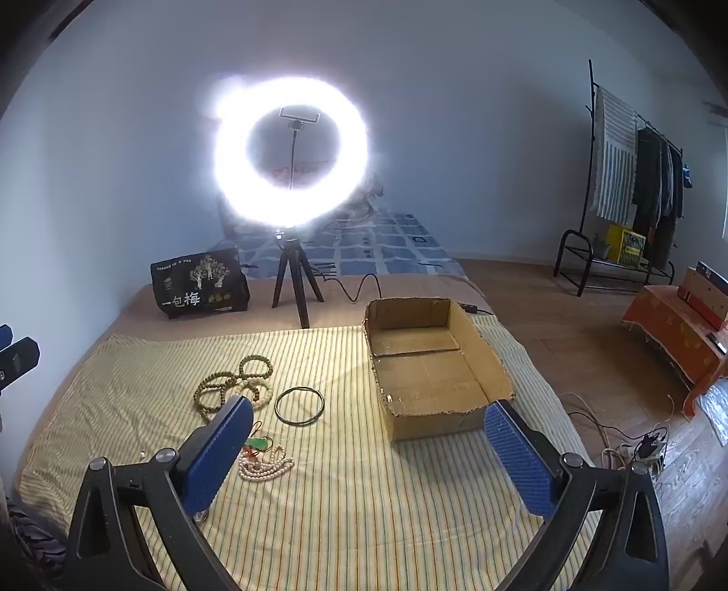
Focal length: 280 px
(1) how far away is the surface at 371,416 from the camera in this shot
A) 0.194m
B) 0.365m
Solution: B) 0.365m
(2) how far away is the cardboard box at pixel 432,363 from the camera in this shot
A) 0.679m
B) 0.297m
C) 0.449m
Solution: C) 0.449m
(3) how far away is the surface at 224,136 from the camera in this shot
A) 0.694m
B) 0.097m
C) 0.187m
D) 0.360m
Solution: D) 0.360m
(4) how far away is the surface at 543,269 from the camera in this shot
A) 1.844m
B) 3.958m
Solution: A) 1.844m
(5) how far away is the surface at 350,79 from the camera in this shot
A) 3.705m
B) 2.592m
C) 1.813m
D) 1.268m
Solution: D) 1.268m
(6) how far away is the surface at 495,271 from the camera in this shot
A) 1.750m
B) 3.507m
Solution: A) 1.750m
